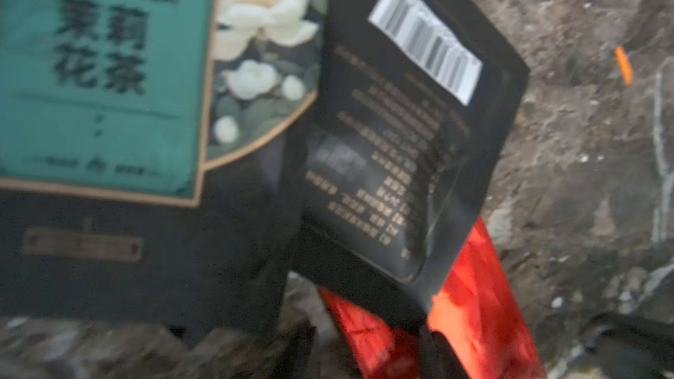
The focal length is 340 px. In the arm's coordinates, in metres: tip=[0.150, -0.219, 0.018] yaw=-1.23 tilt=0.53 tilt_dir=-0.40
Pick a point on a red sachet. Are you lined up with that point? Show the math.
Red sachet: pixel (480, 332)
Going straight down, the gripper lands at: (370, 346)
Error right in the picture ~ 0.029 m
Error up in the picture ~ 0.002 m
Picture right, in the arm's axes = (cos(yaw), sin(yaw)) = (cos(-1.23), sin(-1.23)) = (0.334, -0.942)
Picture up, in the arm's axes = (-sin(yaw), cos(yaw)) = (0.942, 0.334)
Move = error right * picture right + error up * picture up = 0.029 * (0.334, -0.942) + 0.002 * (0.942, 0.334) = (0.012, -0.027) m
Target = tip + move = (0.150, -0.219) + (0.012, -0.027) = (0.162, -0.246) m
Length of the move = sqrt(0.012**2 + (-0.027)**2) = 0.030 m
Lined up (within 0.02 m)? 0.030 >= 0.02, so no
